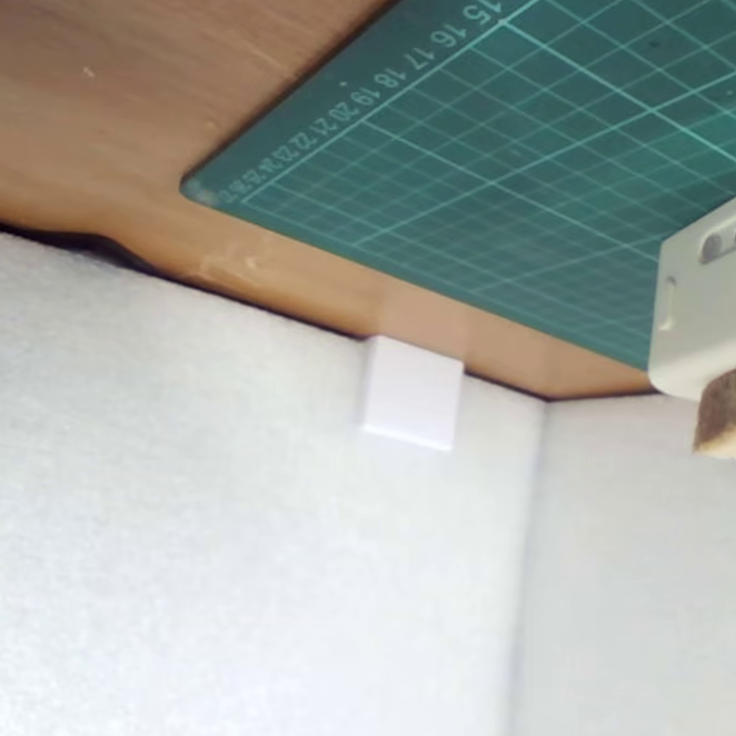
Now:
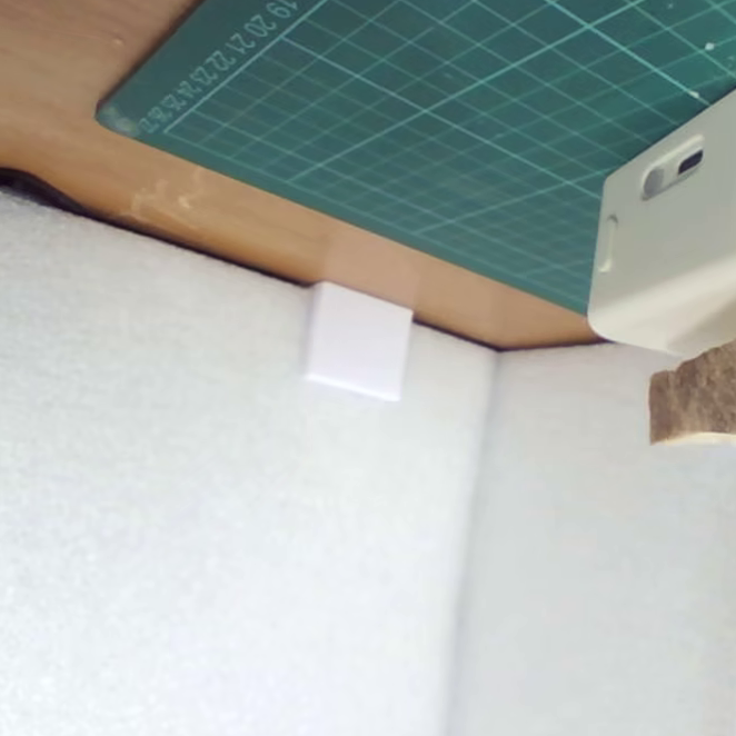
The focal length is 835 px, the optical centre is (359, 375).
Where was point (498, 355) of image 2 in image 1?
[547, 405]
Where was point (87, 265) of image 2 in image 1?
[158, 322]
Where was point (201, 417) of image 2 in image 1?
[262, 466]
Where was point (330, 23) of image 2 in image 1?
[409, 109]
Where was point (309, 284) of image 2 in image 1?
[364, 337]
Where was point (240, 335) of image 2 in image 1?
[299, 387]
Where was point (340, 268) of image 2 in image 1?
[394, 323]
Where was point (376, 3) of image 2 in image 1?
[453, 92]
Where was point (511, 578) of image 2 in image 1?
[565, 628]
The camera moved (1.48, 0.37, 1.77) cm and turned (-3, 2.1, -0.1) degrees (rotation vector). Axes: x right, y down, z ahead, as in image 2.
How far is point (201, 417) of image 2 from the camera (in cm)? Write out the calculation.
Match in image 1: (262, 466)
Lens distortion: small
With the camera's turn undone = (262, 466) rotated by (3, -2.1, 0.1) degrees = (231, 422)
Disparity in x = 231 - 201 = 30 px
Pixels from centre = 231 - 359 = -128 px
Depth = (focal length * move right - pixels from centre * move ahead) / disparity = (835 * 1.48 - (-128) * 1.77) / 30 = (1235.8 - (-226.56)) / 30 = 1462.36 / 30 = 48.7 cm
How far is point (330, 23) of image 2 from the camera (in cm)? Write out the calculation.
Match in image 1: (409, 109)
Lens distortion: small
With the camera's turn undone = (409, 109) rotated by (3, -2.1, 0.1) degrees = (379, 60)
Disparity in x = 379 - 330 = 49 px
Pixels from centre = 379 - 359 = 20 px
Depth = (focal length * move right - pixels from centre * move ahead) / disparity = (835 * 1.48 - 20 * 1.77) / 49 = (1235.8 - 35.4) / 49 = 1200.4 / 49 = 24.5 cm
